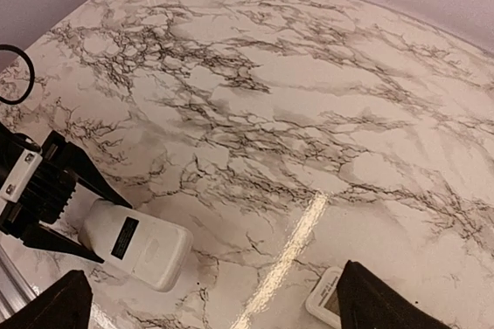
Annotating this image, I draw a line starting at the gripper and ending at the white remote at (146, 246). Does it head right or left?
left
If the gripper moved right, as seen from its wrist camera, would that carry it toward the white remote?
no
